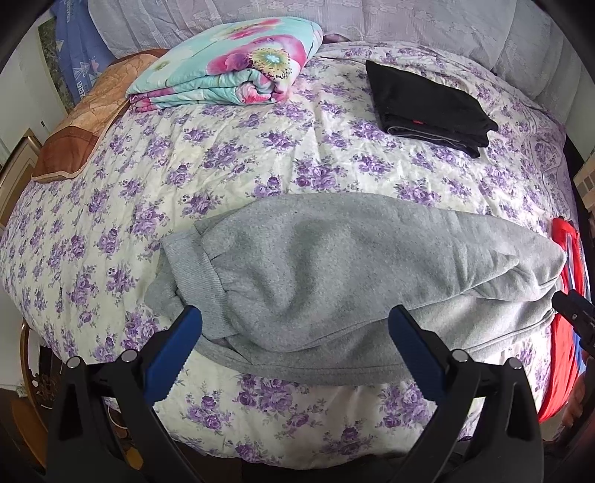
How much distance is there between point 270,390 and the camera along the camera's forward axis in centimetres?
20.6

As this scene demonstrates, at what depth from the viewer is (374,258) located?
0.738 ft

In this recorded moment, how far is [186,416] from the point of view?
17.7 cm

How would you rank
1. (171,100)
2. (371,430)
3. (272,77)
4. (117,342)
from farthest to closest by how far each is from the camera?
(171,100), (272,77), (117,342), (371,430)

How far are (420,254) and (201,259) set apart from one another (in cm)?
22.2

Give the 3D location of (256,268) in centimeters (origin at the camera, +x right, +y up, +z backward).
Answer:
(-3.4, -2.1, -20.3)

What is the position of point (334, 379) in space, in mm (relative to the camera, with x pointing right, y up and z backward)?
(41, -138, -204)

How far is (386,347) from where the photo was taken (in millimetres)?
215

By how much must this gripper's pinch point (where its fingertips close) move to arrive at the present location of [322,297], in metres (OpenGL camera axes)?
(0.026, -0.013, -0.073)

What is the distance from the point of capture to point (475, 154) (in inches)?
14.39

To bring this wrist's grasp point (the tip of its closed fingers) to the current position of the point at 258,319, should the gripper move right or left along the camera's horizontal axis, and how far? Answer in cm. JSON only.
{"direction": "left", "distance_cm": 3.1}

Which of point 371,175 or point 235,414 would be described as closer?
point 235,414

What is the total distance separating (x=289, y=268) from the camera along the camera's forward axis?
212 millimetres

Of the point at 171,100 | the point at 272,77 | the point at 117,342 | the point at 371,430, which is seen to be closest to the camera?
the point at 371,430

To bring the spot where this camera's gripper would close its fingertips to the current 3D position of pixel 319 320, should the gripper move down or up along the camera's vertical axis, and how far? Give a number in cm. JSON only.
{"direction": "down", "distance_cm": 3.6}

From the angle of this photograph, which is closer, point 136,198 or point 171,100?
point 136,198

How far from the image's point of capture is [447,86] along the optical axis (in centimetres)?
35.4

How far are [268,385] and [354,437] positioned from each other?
11.6 centimetres

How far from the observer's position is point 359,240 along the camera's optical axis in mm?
224

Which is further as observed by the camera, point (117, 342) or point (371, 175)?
point (371, 175)

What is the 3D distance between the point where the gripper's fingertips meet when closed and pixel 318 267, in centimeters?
8.4

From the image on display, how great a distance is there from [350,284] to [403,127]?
0.334 m

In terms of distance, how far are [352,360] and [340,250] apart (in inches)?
4.64

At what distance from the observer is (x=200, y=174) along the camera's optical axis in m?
0.316

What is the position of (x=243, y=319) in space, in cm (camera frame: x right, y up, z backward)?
(-4.4, -6.5, -18.9)

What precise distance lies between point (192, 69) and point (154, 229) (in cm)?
35.7

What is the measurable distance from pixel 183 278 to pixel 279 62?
0.407m
